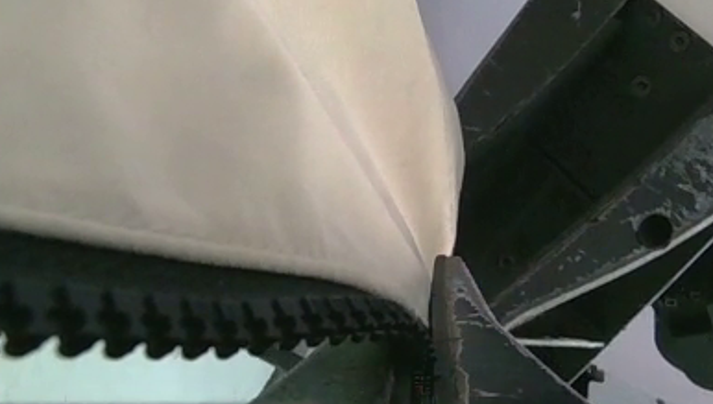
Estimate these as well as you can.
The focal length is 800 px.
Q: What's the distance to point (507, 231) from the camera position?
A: Somewhere near 7.4 in.
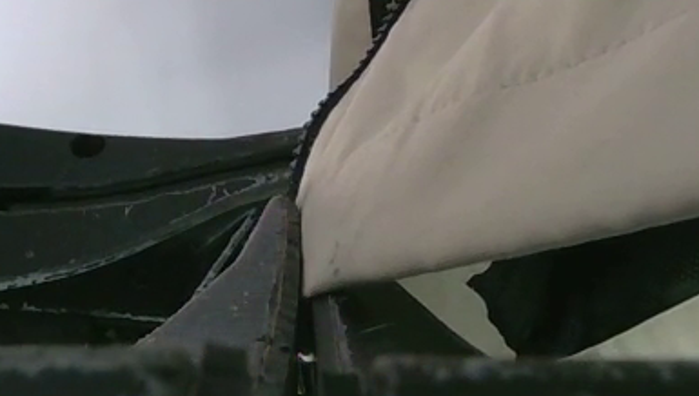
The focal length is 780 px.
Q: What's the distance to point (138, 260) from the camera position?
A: Somewhere near 8.2 in.
